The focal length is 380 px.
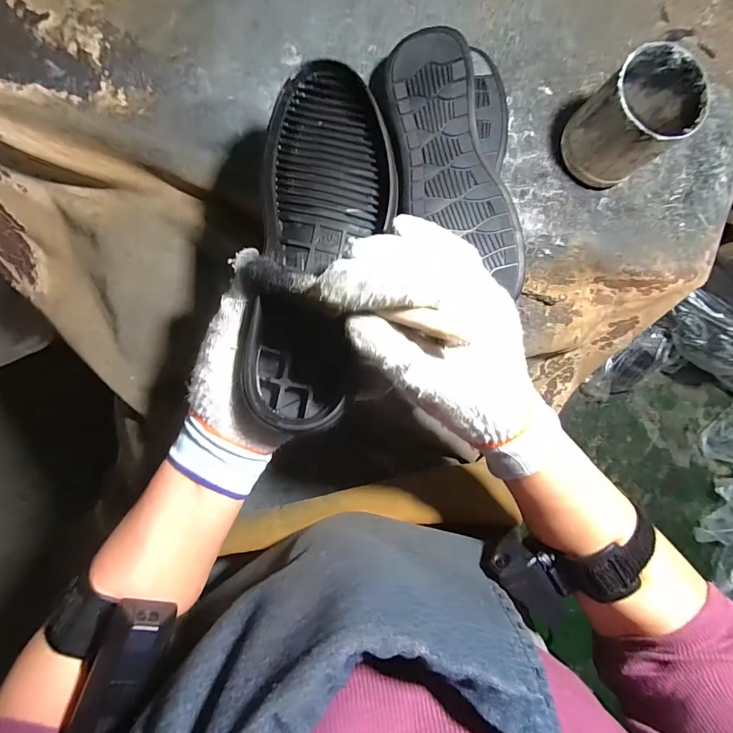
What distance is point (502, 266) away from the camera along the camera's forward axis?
36.0cm

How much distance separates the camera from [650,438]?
983 mm

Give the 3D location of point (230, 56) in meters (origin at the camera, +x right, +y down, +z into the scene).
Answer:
(-0.138, -0.315, 0.383)

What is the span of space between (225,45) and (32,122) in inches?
8.00

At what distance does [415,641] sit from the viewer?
0.532 ft

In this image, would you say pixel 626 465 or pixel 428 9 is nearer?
pixel 428 9

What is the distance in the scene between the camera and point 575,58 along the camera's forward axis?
0.424 m

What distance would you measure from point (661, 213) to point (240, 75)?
1.582 ft

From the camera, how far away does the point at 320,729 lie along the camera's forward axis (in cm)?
16.4

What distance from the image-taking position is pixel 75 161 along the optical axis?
0.368 metres

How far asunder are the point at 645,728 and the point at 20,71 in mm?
711

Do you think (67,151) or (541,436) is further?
(67,151)

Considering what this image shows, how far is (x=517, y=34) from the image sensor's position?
41.7 centimetres

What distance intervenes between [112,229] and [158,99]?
135 millimetres

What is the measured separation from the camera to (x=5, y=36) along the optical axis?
0.358 meters

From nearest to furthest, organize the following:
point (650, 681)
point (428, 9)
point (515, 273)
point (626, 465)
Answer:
point (650, 681) < point (515, 273) < point (428, 9) < point (626, 465)

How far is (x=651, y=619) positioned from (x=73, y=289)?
22.83 inches

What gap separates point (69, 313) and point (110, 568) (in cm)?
28.2

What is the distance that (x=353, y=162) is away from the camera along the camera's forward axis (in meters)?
0.295

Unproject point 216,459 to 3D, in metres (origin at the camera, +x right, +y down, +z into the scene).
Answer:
(-0.106, 0.066, 0.266)

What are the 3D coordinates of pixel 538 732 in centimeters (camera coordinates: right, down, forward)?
(7.3, 15.5, 15.9)

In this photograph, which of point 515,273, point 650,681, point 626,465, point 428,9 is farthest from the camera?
point 626,465
